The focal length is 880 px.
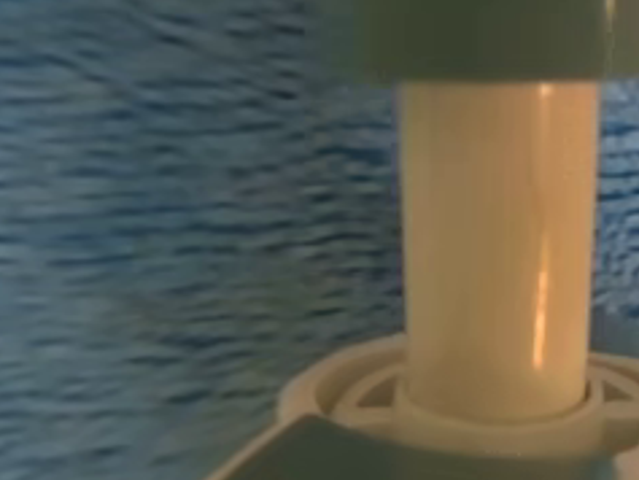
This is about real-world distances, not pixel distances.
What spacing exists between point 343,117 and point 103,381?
51 millimetres

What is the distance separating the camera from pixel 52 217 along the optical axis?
12.3cm

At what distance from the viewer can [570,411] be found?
0.076 meters

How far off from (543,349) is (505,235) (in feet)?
0.036

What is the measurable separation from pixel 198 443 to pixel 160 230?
1.20 inches

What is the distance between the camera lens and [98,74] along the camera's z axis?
11.7 centimetres

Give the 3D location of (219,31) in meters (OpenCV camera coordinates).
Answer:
(-0.011, -0.025, 0.112)

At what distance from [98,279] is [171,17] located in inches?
1.41

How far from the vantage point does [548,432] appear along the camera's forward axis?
0.243 feet

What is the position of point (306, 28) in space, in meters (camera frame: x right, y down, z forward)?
(-0.001, -0.025, 0.109)

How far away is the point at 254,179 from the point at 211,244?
0.42 inches

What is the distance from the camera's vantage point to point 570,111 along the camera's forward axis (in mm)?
69

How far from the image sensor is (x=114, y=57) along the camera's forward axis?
0.116 meters

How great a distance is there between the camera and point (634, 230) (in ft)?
0.339

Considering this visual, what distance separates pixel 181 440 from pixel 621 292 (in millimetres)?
64

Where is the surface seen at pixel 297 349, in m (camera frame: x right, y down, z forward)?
(-0.003, 0.015, 0.118)

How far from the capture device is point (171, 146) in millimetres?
116

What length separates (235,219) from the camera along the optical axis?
0.116 metres
